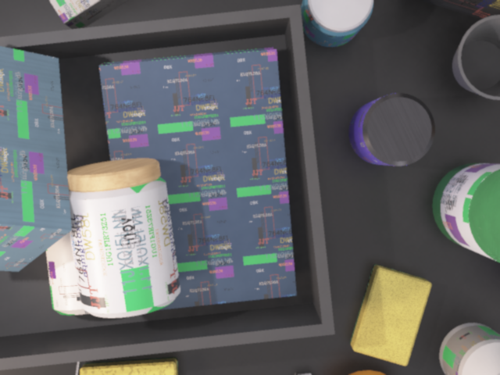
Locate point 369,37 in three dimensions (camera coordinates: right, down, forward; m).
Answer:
(0.124, -0.154, 0.935)

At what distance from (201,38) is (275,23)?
89 millimetres

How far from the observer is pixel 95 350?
2.711 feet

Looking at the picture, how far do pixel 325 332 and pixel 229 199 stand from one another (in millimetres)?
152

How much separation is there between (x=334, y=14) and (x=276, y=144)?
0.130 metres

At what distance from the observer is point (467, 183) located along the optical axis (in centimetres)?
82.7

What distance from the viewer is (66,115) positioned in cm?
93.5

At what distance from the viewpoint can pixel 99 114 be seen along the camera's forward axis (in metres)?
0.935

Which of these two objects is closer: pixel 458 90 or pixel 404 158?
pixel 404 158

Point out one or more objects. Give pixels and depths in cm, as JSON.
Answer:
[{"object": "sponge", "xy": [390, 315], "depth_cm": 91.3}, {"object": "jar", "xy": [122, 237], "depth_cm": 76.2}]

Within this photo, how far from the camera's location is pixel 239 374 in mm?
948

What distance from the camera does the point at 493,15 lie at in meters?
0.900

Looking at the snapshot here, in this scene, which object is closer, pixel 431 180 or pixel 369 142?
pixel 369 142

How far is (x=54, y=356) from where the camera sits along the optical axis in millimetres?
826

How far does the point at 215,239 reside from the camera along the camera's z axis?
2.823ft

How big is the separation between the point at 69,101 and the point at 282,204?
253 millimetres

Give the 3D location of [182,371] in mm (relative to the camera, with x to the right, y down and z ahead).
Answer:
(-71, 192, 948)

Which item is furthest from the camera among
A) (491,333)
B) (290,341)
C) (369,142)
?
(290,341)
